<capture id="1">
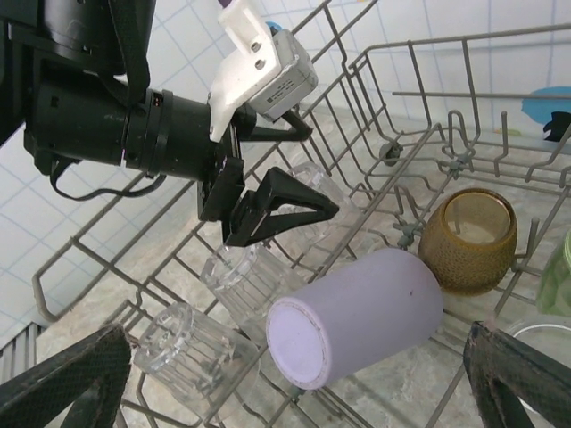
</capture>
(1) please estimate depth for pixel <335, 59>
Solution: ~641 mm
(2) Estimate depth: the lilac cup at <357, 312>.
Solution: ~224 mm
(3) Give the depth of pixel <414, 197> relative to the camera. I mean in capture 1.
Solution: ~456 mm
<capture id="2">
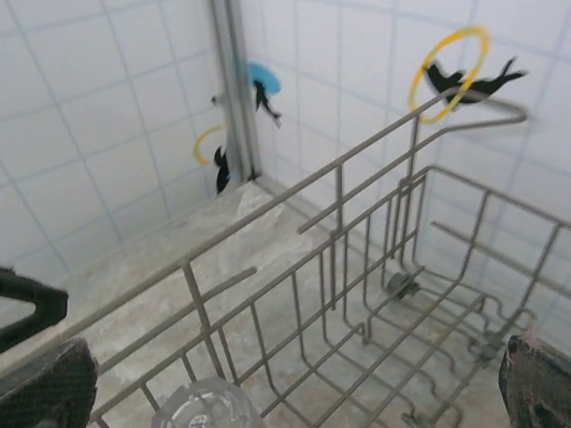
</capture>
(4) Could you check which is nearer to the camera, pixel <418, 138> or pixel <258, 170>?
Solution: pixel <418, 138>
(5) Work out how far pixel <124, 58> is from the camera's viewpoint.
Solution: ~528 mm
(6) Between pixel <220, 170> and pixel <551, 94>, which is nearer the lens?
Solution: pixel <551, 94>
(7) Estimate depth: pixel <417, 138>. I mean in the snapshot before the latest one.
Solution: ~534 mm
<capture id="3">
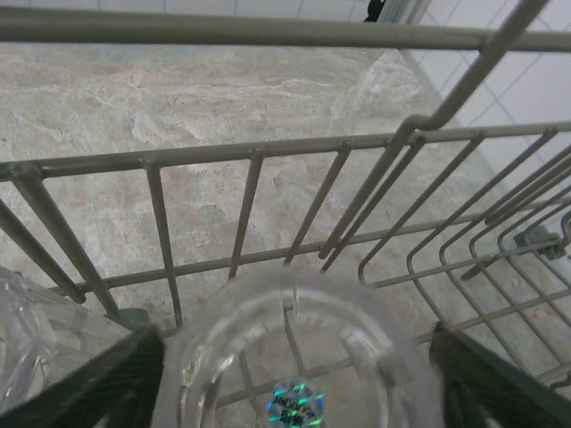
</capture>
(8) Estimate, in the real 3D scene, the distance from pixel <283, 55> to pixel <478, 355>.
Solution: ~400 mm
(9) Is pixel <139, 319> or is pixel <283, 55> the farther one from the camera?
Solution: pixel <283, 55>
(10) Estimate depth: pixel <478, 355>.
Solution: ~71 mm
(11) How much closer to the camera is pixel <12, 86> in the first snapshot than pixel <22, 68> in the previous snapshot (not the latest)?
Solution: 275 mm
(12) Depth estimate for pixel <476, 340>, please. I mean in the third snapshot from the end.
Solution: ~88 mm
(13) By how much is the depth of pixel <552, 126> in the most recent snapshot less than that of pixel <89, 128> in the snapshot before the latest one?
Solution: 398 mm
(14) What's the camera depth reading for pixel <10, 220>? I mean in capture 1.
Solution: ~624 mm
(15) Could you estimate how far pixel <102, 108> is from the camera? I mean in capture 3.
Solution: ~302 mm
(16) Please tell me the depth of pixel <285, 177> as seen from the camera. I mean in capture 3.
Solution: ~308 mm
